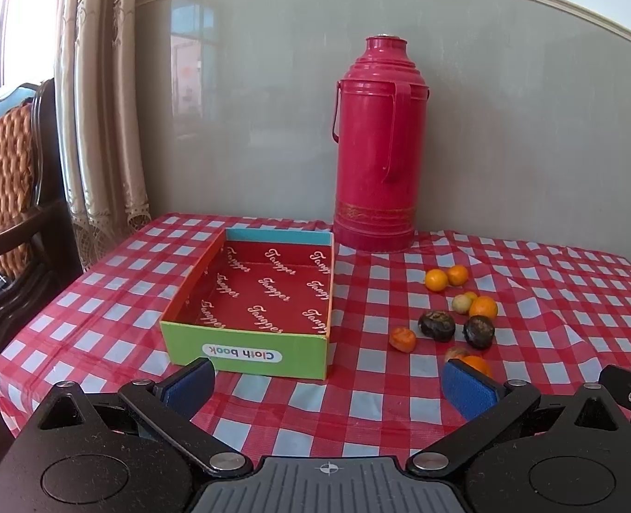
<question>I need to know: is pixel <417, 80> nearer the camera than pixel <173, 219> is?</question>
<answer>Yes.</answer>
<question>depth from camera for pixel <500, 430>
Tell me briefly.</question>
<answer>I'd say 7 centimeters.</answer>
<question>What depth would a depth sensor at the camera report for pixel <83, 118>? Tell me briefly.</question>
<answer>Pixel <83, 118> sits about 56 centimeters away.</answer>
